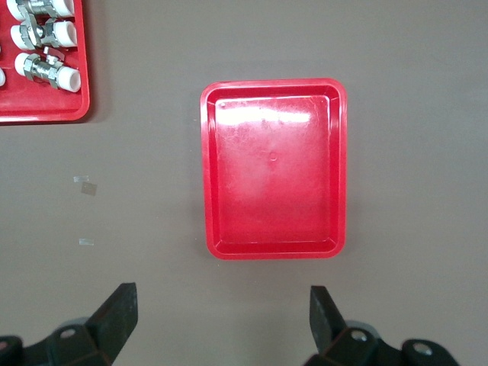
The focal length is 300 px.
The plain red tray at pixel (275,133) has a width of 26.0 cm.
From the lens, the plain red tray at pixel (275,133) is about 56.4 cm away.
